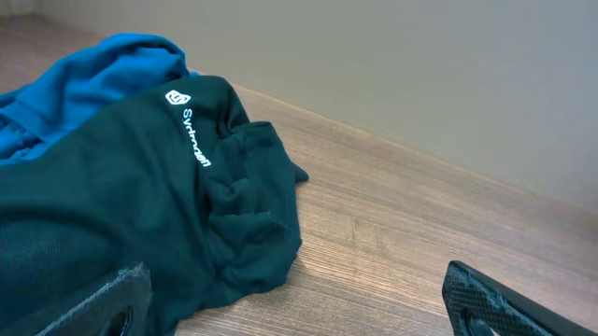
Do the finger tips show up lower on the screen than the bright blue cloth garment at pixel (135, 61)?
Yes

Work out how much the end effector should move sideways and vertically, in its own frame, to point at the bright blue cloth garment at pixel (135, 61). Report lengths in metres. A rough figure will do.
Left 0.17 metres and up 0.03 metres

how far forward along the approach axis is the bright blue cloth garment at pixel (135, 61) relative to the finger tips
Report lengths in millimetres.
263 millimetres

